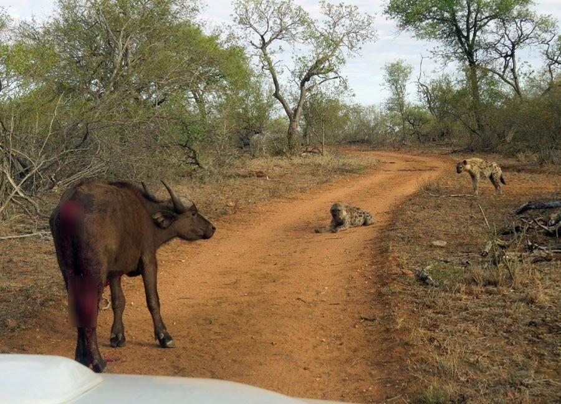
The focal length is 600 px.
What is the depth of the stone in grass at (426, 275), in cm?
714.5
